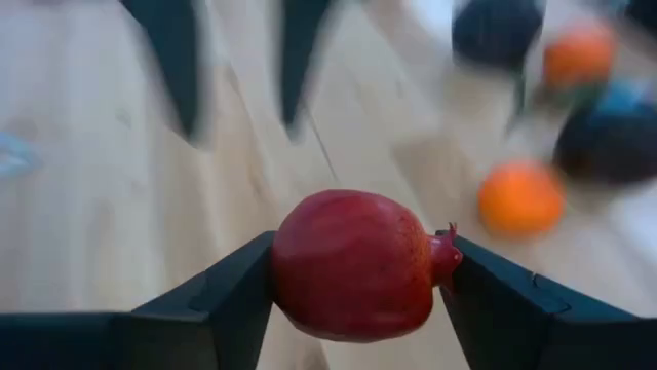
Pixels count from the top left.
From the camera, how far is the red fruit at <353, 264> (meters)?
0.087 meters
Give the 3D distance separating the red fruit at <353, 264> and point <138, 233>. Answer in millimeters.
195 millimeters
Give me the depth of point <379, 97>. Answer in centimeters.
26.5 centimeters
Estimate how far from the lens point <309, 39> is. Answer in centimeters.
8.8 centimeters
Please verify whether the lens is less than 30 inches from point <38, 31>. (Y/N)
Y
